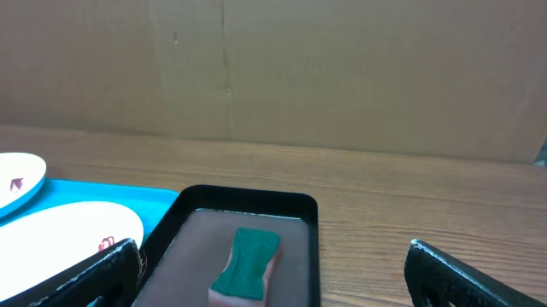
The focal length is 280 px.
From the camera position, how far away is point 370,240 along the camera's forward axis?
1.183 feet

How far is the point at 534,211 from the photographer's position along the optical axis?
16.74 inches

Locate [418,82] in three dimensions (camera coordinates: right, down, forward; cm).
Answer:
(28.3, -13.5, 53.0)

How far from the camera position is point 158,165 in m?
0.536

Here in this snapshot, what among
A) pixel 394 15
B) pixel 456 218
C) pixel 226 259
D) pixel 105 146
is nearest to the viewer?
pixel 226 259

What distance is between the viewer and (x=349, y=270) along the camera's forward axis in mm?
315

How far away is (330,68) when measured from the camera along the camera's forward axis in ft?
1.785

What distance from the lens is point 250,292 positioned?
255 mm

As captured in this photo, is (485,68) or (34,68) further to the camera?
(34,68)

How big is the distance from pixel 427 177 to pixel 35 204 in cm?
65.4

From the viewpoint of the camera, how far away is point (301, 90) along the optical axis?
57.2 cm

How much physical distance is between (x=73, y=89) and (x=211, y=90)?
0.350 meters

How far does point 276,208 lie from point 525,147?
1.766 feet

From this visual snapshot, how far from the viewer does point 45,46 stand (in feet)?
2.033

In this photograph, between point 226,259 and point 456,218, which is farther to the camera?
point 456,218

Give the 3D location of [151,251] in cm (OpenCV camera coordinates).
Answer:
(-13.3, 11.0, 30.7)

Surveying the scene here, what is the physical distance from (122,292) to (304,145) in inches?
21.96

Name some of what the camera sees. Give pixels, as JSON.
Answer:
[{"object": "black tray", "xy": [312, 234]}]
